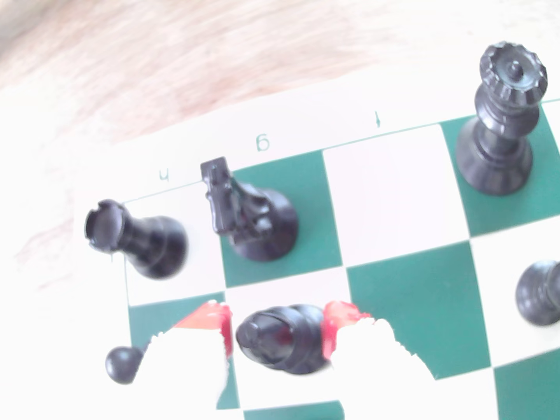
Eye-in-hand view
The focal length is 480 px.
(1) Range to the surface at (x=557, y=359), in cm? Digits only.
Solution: 11
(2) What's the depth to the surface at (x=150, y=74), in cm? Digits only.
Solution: 18
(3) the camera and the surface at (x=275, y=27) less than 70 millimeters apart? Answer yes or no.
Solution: no
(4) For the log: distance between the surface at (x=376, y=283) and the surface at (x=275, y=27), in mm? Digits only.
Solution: 100
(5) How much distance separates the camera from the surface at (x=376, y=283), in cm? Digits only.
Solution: 13
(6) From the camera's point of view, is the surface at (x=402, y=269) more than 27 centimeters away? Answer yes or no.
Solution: no
